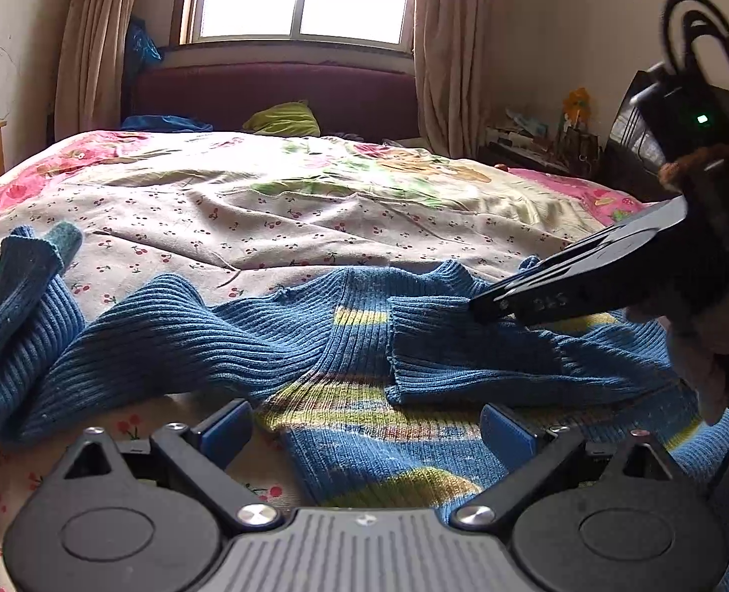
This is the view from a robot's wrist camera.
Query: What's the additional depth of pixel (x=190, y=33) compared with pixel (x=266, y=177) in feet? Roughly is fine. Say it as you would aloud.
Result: Four feet
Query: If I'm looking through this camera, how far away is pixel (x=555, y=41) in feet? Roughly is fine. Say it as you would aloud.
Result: Five feet
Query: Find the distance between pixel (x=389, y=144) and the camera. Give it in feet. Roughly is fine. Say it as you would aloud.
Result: Six feet
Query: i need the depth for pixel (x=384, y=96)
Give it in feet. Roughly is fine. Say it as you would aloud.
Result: Six feet
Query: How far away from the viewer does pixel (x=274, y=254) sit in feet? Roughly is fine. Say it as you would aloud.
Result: One foot
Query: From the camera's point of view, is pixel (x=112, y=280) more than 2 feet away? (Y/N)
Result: N
